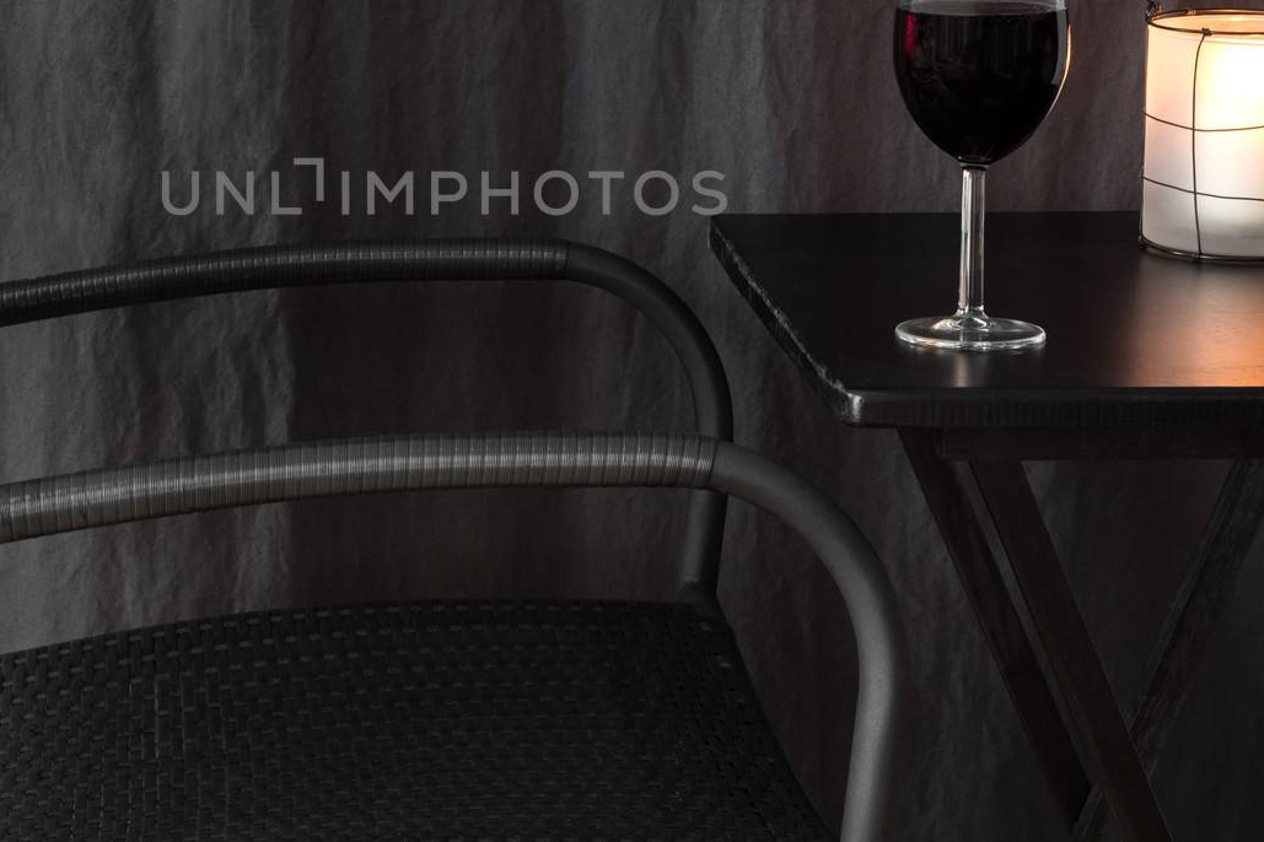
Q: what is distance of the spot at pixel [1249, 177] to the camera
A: About 139.2 centimetres.
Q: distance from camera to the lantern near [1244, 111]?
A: About 139.1 centimetres.
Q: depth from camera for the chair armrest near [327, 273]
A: About 143.9 centimetres.
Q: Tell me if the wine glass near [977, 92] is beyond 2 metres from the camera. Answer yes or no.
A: No.
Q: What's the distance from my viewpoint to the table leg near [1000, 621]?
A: About 139.6 centimetres.
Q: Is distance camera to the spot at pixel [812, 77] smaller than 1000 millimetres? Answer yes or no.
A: No.
